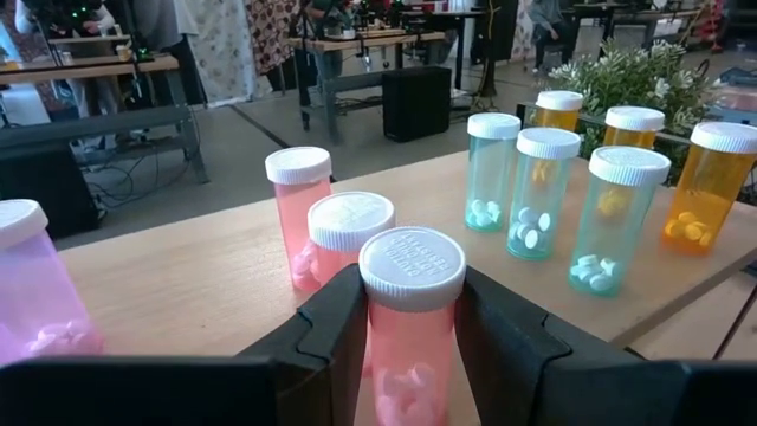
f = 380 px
**Question:** I'm about to grab the white cap located at (411, 256). How wide is it (m)?
**Answer:** 0.025

**Question:** The white cap located at (411, 256) — depth (m)?
**Answer:** 0.097

